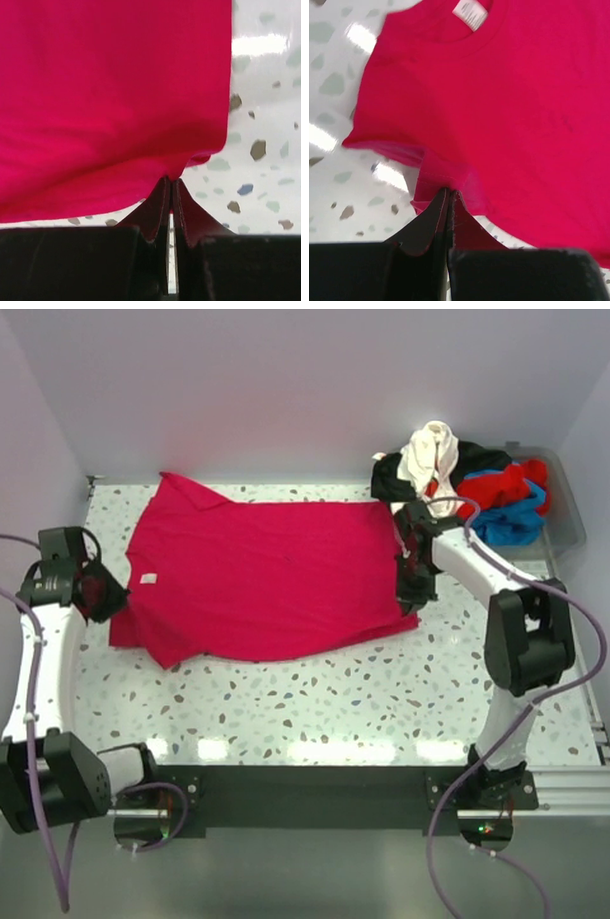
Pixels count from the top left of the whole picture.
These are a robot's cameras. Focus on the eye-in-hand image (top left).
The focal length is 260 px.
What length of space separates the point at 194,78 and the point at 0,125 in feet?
0.475

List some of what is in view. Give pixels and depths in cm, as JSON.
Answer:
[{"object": "pink cloth", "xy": [90, 89], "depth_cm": 17.2}]

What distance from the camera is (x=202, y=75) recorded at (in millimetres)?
158

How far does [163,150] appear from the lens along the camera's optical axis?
0.192 meters

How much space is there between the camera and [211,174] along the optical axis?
8.46 inches

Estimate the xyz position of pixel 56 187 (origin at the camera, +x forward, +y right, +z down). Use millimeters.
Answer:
(231, -81, 32)

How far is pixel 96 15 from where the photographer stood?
0.473 feet

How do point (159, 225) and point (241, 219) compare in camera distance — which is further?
point (241, 219)

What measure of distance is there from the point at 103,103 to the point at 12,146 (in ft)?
0.285

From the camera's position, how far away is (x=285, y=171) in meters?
0.205

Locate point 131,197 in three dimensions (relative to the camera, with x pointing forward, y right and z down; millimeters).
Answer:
(234, -16, 43)

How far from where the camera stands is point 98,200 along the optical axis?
237 mm

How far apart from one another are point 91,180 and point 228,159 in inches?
4.52

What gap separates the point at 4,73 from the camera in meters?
0.172

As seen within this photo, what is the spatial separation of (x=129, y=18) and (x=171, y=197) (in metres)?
0.100

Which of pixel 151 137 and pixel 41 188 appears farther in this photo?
pixel 41 188

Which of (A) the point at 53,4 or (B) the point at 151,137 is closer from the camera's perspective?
(A) the point at 53,4

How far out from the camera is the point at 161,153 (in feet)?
0.634
